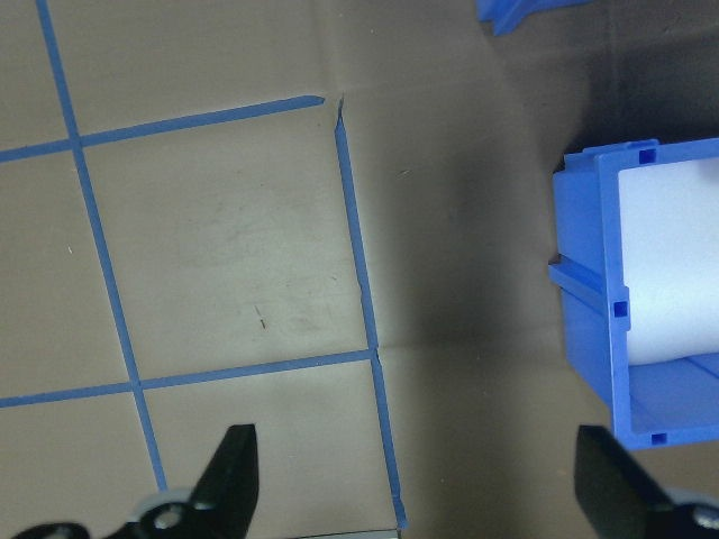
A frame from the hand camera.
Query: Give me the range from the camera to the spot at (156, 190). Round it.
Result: about 48 cm
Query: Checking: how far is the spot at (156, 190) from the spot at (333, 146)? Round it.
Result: about 17 cm
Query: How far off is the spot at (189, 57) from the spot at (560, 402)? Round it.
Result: about 47 cm
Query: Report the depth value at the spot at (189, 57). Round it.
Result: about 46 cm
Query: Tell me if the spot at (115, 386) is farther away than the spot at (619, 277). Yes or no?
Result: yes
